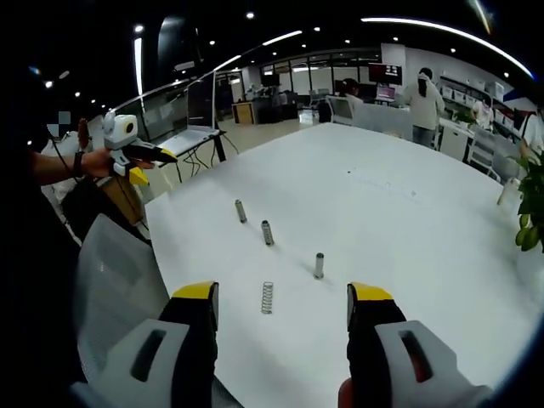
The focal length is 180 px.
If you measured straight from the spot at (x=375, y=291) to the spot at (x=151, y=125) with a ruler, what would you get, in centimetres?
660.3 centimetres
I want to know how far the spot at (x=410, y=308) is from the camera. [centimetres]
19.2 centimetres
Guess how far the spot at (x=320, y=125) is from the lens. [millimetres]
1081 millimetres
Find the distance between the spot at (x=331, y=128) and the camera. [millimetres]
997 millimetres
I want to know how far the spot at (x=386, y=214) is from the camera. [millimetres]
366 millimetres
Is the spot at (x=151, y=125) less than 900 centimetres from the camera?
yep
